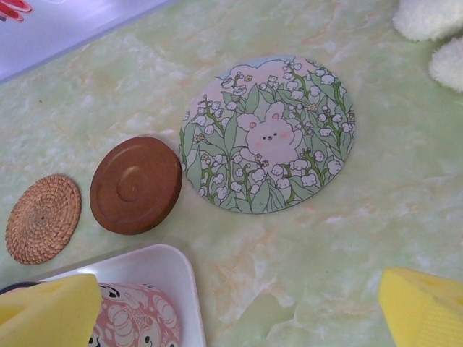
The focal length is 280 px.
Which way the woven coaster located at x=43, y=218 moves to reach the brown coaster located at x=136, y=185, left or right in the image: right.
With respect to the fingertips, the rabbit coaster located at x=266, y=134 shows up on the right side of the frame.
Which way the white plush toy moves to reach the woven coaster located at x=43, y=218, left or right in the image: left.
